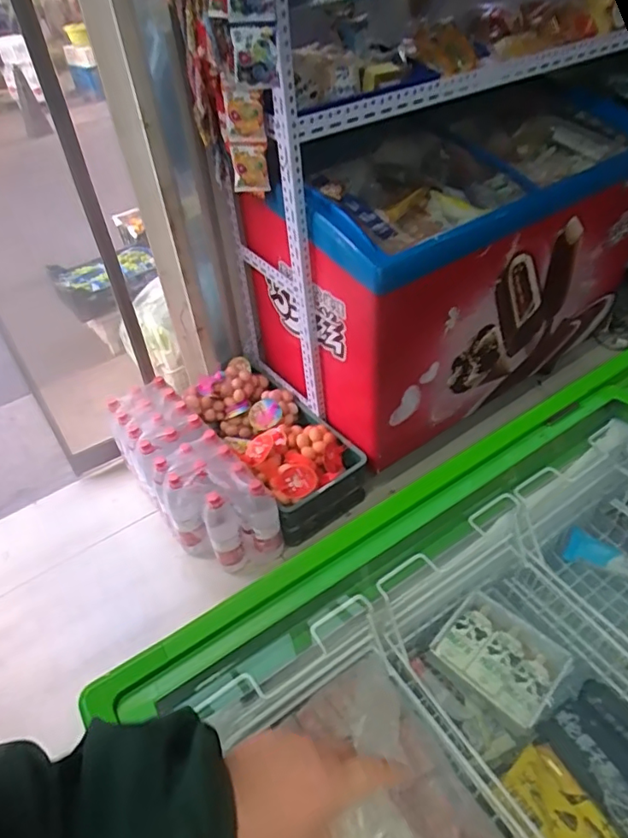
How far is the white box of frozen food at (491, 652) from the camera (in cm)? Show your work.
Edge pixels: (441, 627), (551, 705)
Real size ≈ 20.5 cm
Size in the image = √((551 − 441)² + (705 − 627)²) = 135 px
Focal length ≈ 550 px
Depth = focal length × real size ÷ size in the image = 550 × 20.5 ÷ 135 = 83.5 cm
